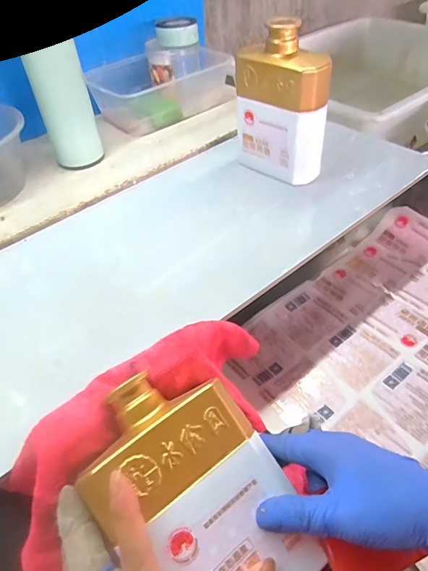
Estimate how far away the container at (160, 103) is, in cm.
66.2
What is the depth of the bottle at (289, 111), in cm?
47.9
